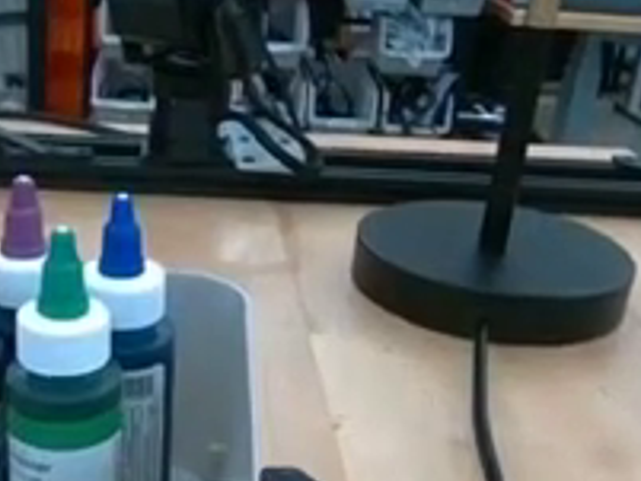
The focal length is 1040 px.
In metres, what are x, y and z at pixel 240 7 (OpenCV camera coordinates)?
(-0.055, -0.152, 0.696)

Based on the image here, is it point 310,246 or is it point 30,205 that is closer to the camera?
point 30,205

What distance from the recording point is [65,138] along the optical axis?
749mm

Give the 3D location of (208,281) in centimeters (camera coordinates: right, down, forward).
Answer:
(-3.9, 1.5, 35.8)

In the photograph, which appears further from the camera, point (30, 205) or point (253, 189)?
point (253, 189)

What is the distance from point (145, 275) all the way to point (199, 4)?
0.385 meters

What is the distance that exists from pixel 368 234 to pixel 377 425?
0.173 metres

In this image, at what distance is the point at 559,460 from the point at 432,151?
394mm

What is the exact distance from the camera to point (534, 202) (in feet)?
2.466

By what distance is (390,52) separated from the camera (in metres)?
2.261

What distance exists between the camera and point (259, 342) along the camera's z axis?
0.513m

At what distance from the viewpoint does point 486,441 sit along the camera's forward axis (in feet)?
1.429

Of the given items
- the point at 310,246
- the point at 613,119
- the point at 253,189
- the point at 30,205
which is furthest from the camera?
the point at 613,119

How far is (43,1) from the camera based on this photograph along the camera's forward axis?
101.25 inches

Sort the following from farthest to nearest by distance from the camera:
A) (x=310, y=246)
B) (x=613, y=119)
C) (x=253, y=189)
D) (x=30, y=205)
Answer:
(x=613, y=119)
(x=253, y=189)
(x=310, y=246)
(x=30, y=205)

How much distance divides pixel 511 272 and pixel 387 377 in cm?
10.9

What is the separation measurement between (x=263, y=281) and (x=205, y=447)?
23.0 cm

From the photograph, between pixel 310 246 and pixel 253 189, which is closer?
pixel 310 246

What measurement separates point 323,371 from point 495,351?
0.096 metres

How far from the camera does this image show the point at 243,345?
0.331m

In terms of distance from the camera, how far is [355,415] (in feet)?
1.495

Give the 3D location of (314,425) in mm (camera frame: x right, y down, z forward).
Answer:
(-4, 80, 445)

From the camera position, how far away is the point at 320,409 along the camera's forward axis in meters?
0.458
